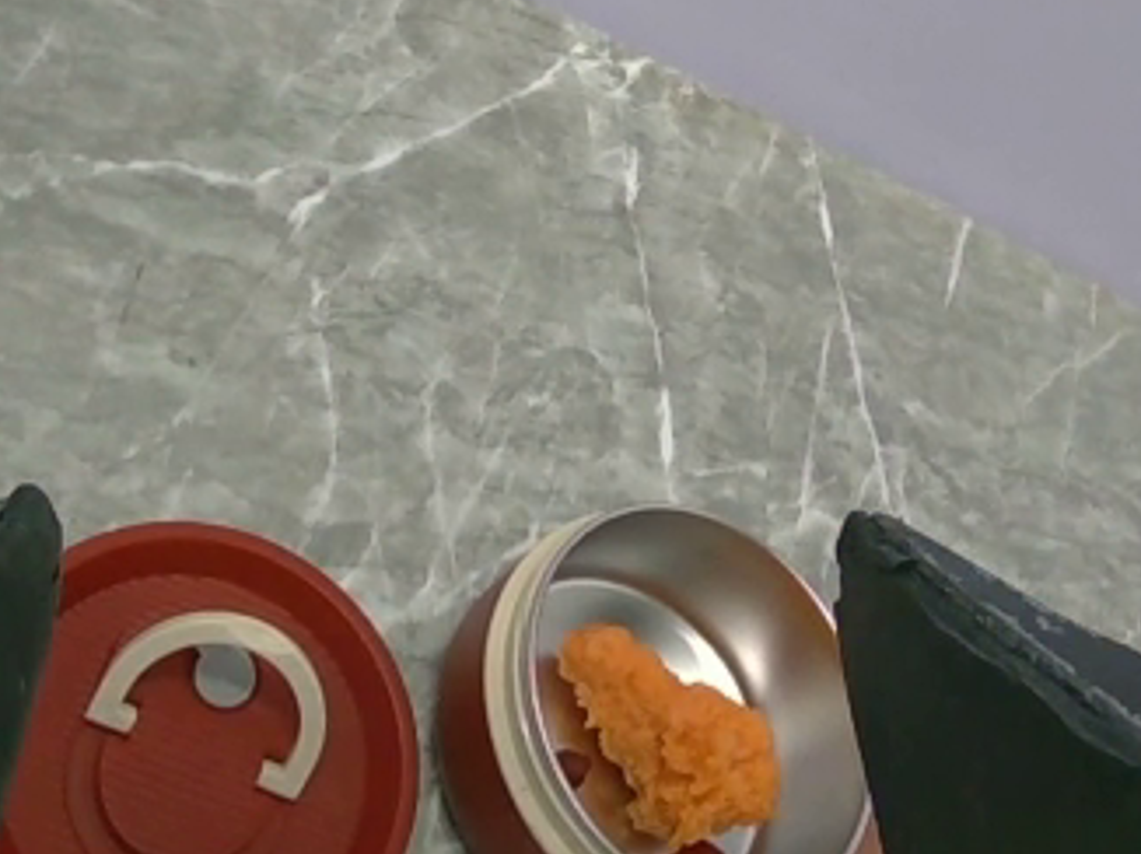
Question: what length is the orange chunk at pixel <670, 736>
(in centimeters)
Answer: Probably 6.1 centimeters.

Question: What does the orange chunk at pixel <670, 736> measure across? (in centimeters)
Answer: About 3.9 centimeters.

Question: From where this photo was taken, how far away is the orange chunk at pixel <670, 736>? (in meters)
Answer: Close to 0.367 meters.

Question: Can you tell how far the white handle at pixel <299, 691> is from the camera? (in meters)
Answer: About 0.337 meters.

